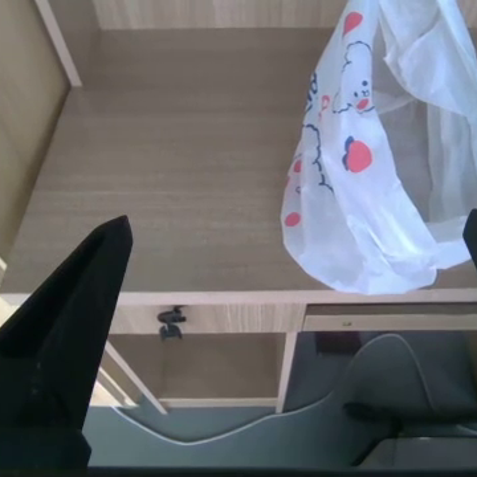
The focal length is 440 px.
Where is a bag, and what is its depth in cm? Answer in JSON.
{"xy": [383, 207], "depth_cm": 36.3}
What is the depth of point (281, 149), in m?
0.561
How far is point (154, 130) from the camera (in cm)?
58.0
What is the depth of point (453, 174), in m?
0.509
